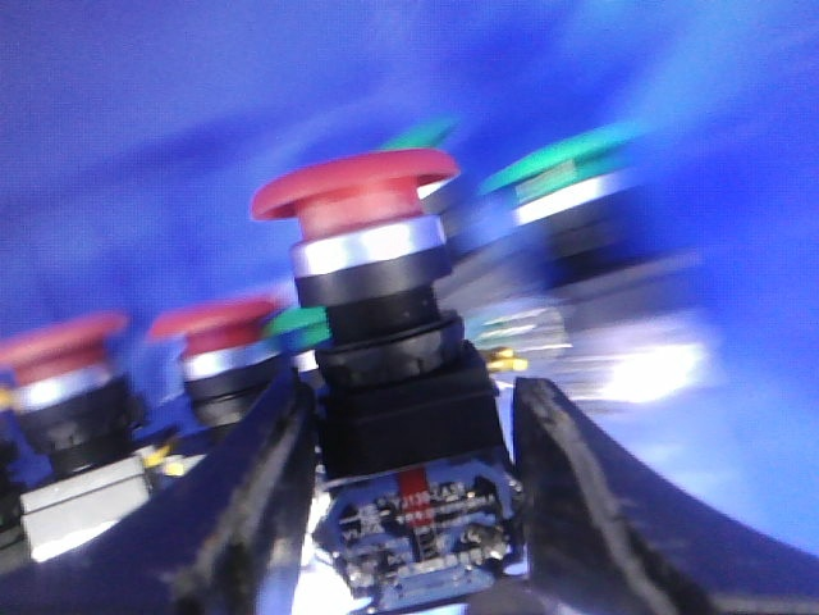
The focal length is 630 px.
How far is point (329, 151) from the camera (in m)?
0.231
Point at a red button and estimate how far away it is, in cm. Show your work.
Pixel: (346, 195)
Opposite edges: (254, 216), (457, 168)
Span in pixels = √((457 − 254)² + (216 − 168)²) = 209 px
True span ≈ 4.0 cm
Distance = focal length × true span / span in pixels = 630 × 4.0 / 209 = 12.1 cm
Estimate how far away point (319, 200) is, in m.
0.114
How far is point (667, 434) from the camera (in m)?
0.226
